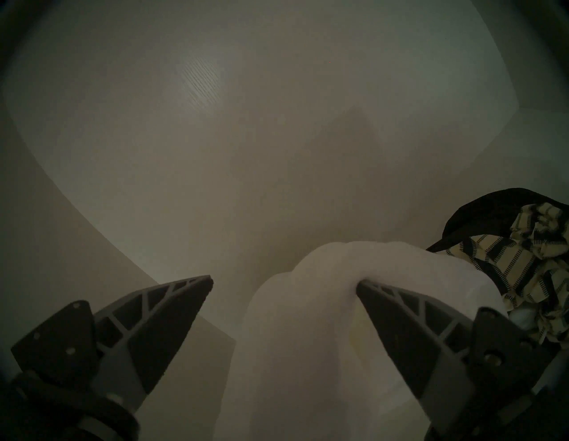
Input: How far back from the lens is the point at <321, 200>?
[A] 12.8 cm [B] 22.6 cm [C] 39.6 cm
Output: C
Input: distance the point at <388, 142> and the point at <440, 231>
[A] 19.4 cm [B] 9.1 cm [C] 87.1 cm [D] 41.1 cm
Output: A
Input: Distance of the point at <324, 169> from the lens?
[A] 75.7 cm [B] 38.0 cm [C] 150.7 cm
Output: B
